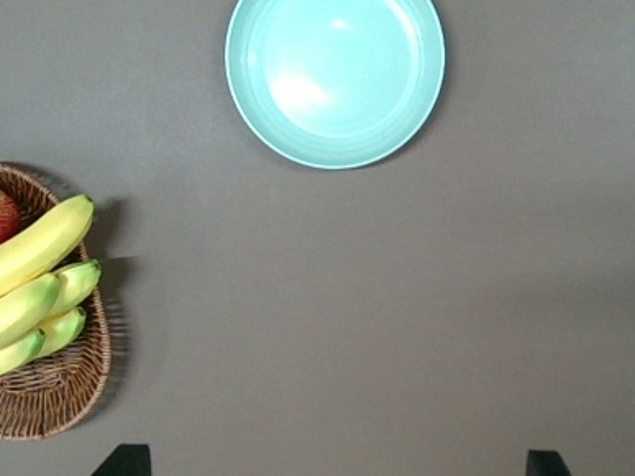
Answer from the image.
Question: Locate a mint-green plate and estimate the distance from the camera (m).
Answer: x=335, y=54, 0.593m

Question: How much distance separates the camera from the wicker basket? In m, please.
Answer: 0.672

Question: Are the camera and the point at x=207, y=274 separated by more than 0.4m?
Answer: yes

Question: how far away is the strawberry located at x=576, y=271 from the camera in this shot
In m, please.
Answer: not in this picture

